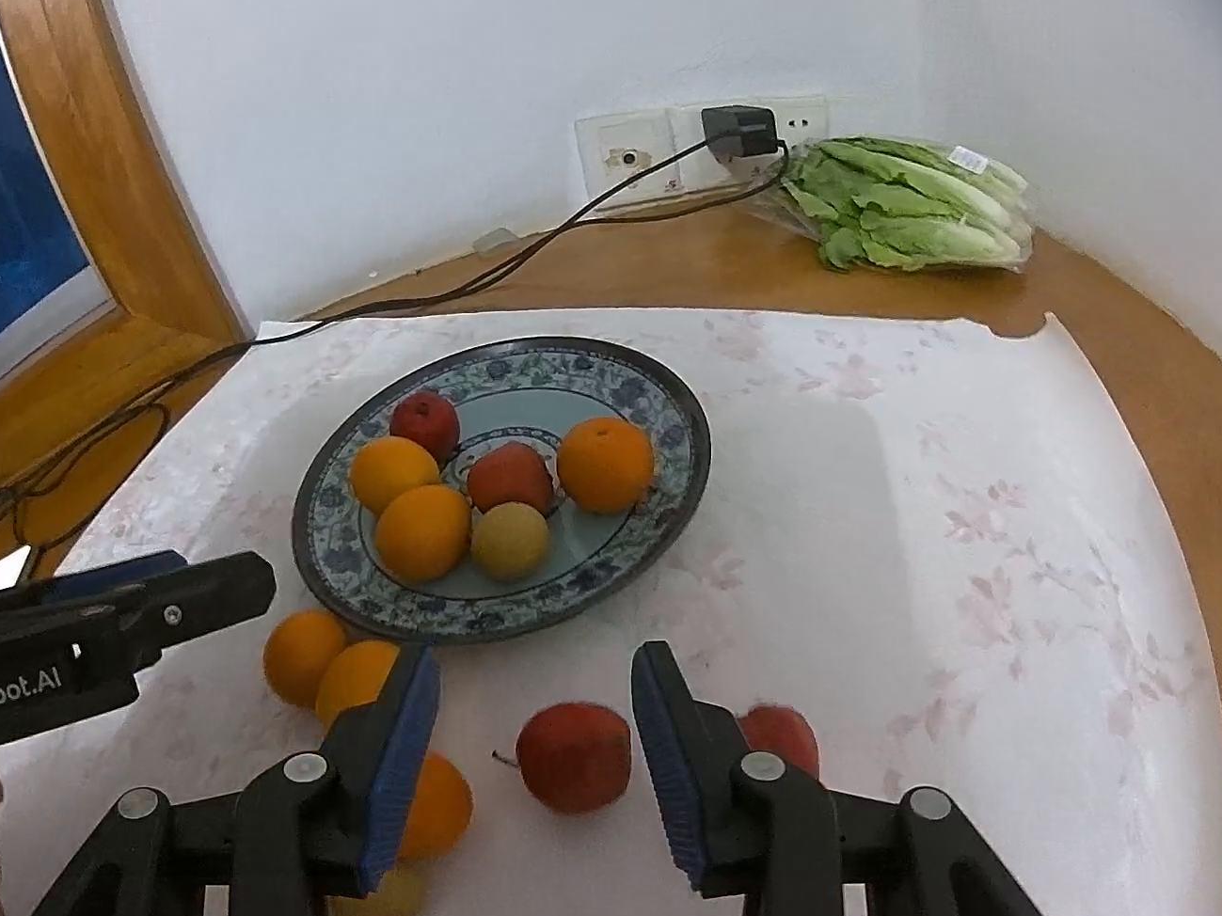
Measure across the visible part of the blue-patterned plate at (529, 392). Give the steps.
Physical size ≈ 17.1 cm
Opposite edges: (298, 564), (703, 416)
Apparent size = √((703 - 298)² + (564 - 416)²) = 431 px
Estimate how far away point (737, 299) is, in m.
0.327
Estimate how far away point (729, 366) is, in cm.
27.4
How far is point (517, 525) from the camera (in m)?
0.193
